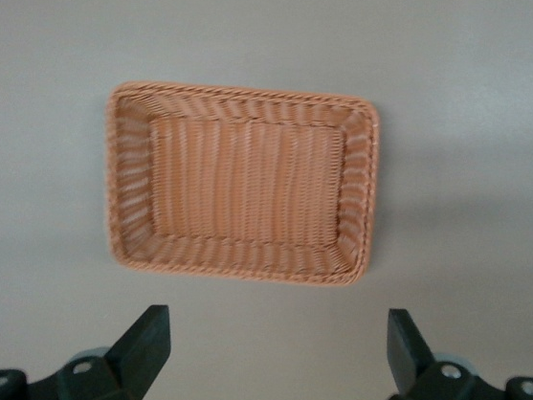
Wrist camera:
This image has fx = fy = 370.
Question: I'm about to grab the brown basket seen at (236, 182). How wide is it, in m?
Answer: 0.244

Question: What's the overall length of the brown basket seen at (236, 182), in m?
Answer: 0.344

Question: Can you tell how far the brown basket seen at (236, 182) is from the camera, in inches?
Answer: 21.0

